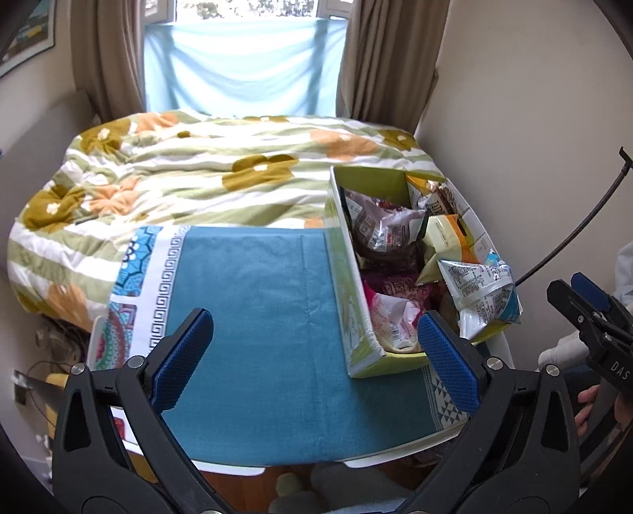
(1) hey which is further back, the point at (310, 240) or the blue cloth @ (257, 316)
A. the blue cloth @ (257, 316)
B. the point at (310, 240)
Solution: B. the point at (310, 240)
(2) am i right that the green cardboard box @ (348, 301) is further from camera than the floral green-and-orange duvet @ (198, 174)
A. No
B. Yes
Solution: A. No
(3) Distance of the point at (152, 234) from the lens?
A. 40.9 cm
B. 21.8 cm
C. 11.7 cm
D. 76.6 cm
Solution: A. 40.9 cm
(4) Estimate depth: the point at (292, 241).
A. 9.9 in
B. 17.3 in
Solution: B. 17.3 in
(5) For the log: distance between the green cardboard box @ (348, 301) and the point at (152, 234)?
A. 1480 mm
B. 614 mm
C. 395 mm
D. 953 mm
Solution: C. 395 mm
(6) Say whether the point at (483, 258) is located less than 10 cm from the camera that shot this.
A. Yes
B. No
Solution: B. No
